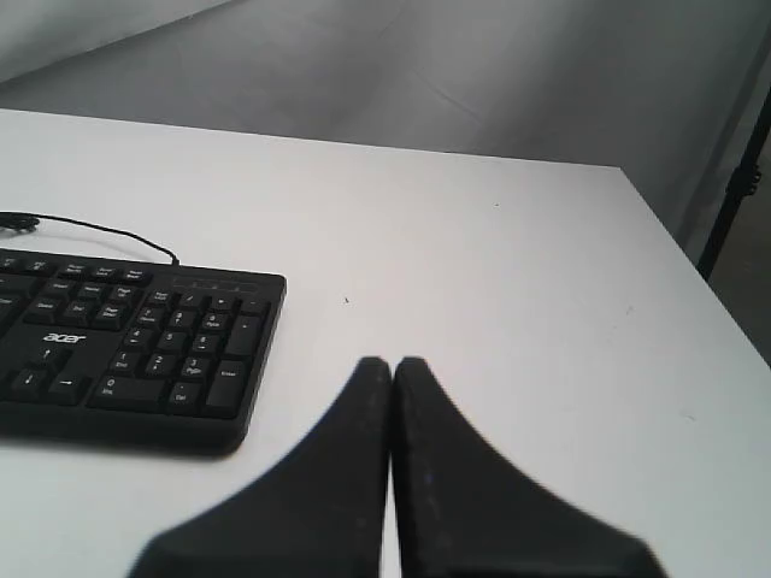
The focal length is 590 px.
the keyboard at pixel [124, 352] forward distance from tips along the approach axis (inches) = 7.9
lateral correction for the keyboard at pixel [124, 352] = left
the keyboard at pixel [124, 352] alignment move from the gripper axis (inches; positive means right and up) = [-5.8, -3.6]
